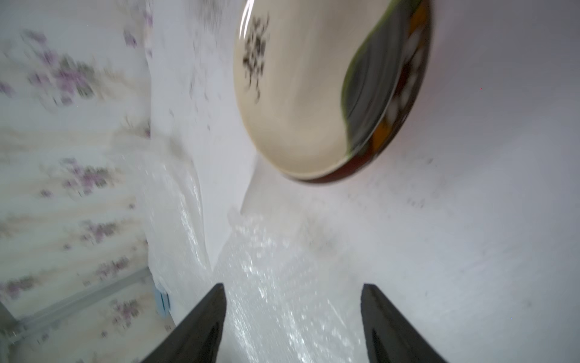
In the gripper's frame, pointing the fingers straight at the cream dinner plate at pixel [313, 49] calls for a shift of 1.6 centimeters to the right and 10.2 centimeters up.
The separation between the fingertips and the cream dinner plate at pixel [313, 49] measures 15.7 centimeters.
